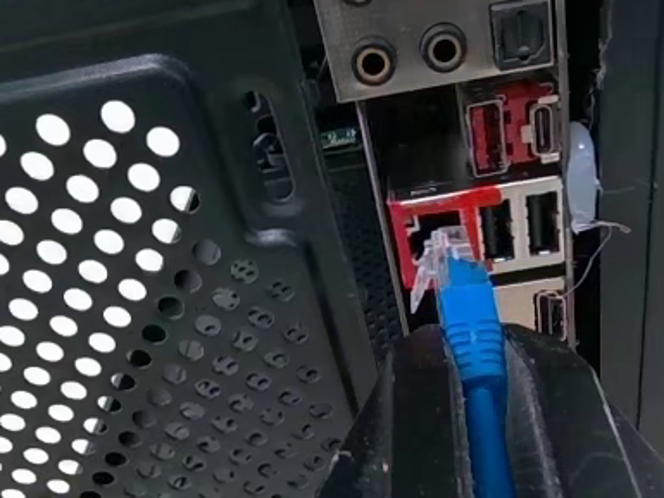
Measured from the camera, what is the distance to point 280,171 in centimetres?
11.4

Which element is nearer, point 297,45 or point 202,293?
point 297,45

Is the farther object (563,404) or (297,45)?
(297,45)

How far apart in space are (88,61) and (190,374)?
0.062 m

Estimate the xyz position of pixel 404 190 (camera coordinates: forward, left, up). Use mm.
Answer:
(117, -13, 10)

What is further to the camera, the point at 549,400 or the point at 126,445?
the point at 126,445

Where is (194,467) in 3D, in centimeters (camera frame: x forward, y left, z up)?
(15.2, 3.0, -4.9)

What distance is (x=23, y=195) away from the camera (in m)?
0.115

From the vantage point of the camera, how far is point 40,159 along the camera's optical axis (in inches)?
4.39

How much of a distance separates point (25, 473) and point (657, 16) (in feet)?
0.485

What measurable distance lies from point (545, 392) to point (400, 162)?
0.183 feet

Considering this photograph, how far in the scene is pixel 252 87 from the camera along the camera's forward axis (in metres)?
0.106

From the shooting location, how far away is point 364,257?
12.3 centimetres

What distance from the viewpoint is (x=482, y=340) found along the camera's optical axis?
8.7 centimetres

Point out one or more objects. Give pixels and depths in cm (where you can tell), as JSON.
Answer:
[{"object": "port", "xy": [430, 223], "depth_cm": 11.8}, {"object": "blue ethernet cable", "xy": [483, 441]}]

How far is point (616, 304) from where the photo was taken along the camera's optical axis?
125 mm

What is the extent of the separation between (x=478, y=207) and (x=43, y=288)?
77 mm

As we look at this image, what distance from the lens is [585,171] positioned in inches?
4.45
